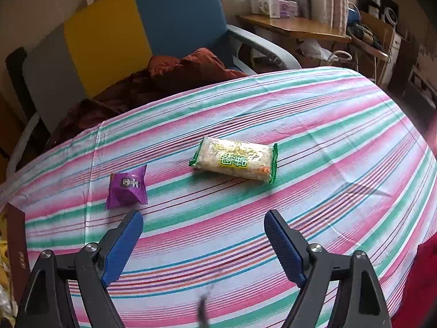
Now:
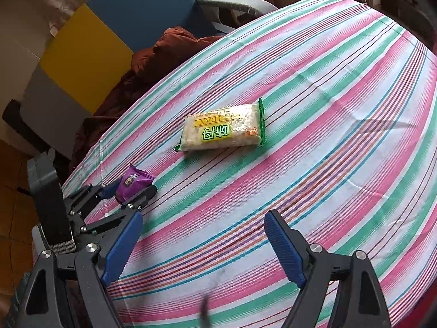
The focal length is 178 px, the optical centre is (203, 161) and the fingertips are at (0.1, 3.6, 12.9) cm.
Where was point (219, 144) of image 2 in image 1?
[233, 172]
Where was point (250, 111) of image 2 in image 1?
[266, 152]
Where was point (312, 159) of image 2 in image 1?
[307, 205]
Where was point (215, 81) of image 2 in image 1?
[236, 115]
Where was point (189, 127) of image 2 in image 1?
[207, 147]
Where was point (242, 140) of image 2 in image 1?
[255, 174]
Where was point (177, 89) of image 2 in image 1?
[197, 108]
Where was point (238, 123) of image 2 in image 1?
[254, 159]
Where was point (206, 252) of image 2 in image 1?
[201, 266]
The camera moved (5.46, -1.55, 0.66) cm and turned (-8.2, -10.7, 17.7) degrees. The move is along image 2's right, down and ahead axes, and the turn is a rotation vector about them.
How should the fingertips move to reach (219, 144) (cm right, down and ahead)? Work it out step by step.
Match in image 1: (233, 172)
Lens distortion: small
Without the rotation = (233, 172) rotated by (8.2, 10.7, -17.7) degrees = (267, 131)
Shift in x = 267 - 219 = 48 px
Pixels from centre = 267 - 203 = 64 px
Depth = (focal length * move right - pixels from centre * move ahead) / shift = (178 * 5.46 - 64 * 0.66) / 48 = (971.88 - 42.24) / 48 = 929.64 / 48 = 19.4 cm
Right of the camera: about 1.9 cm
Down from the camera: about -1.8 cm
From the fingertips = (right, down, depth) - fingertips = (1.9, -1.8, 19.4) - (0.1, 3.6, 12.9) = (1.8, -5.4, 6.5) cm
Is that point where the fingertips would close? no
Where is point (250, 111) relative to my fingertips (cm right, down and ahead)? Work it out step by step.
Match in image 1: (266, 152)
Lens distortion: small
Without the rotation = (266, 152) rotated by (8.2, 10.7, -17.7) degrees = (298, 98)
Shift in x = 298 - 250 = 48 px
Pixels from centre = 298 - 203 = 95 px
Depth = (focal length * move right - pixels from centre * move ahead) / shift = (178 * 5.46 - 95 * 0.66) / 48 = (971.88 - 62.7) / 48 = 909.18 / 48 = 18.9 cm
Right of the camera: about 5.4 cm
Down from the camera: about -5.6 cm
From the fingertips = (right, down, depth) - fingertips = (5.4, -5.6, 18.9) - (0.1, 3.6, 12.9) = (5.3, -9.2, 6.0) cm
Is that point where the fingertips would close? no
